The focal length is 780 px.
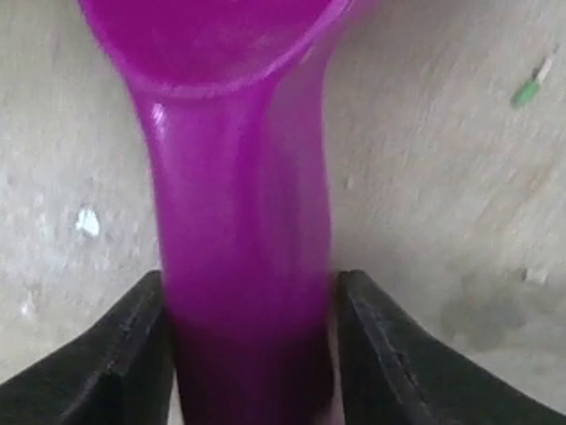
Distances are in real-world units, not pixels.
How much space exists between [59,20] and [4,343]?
70mm

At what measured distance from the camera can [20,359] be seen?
166 mm

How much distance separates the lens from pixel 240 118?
0.375 ft

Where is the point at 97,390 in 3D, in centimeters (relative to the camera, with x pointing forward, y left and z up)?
(8.9, 2.1, -2.0)

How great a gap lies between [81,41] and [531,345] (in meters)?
0.105

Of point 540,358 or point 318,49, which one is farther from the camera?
point 540,358

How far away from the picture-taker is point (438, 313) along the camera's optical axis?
0.501 feet

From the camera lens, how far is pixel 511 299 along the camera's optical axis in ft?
0.493

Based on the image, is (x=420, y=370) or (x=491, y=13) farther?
(x=491, y=13)

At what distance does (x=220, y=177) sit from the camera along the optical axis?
0.117 m

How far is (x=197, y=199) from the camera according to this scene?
11.9 centimetres

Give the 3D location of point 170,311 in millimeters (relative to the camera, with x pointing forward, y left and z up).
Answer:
(128, 19, -16)

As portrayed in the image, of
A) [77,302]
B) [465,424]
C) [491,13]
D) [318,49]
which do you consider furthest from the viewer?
[77,302]

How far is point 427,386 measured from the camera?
0.090m

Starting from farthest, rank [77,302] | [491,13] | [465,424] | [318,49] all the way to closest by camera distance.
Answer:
[77,302] → [491,13] → [318,49] → [465,424]

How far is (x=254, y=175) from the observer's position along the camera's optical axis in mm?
117

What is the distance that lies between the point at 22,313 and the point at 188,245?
0.061 meters

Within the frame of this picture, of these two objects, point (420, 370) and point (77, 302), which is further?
point (77, 302)

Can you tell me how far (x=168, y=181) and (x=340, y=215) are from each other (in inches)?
1.69

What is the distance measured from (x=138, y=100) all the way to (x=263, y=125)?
20 millimetres

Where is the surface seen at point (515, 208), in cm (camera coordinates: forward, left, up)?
(14.6, -4.3, 0.1)

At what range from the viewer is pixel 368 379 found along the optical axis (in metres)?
0.106

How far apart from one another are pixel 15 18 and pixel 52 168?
30 mm
